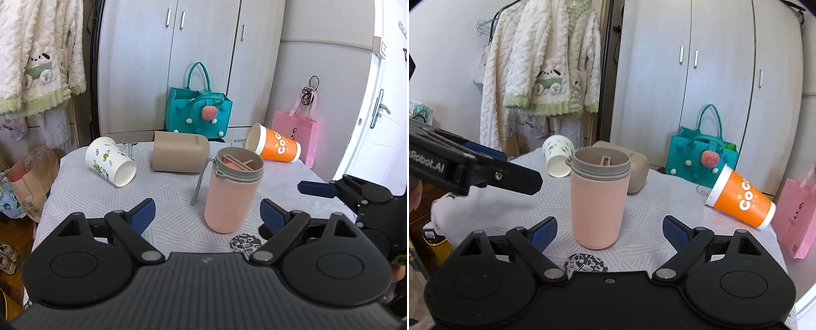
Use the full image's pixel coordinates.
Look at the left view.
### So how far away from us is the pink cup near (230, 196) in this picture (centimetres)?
21.2 centimetres

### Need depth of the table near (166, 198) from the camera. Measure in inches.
11.7 inches

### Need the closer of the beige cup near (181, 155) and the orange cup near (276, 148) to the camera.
the beige cup

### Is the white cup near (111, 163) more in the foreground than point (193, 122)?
yes

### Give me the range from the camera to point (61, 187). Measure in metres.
0.258 metres

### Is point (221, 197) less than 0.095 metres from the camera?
no

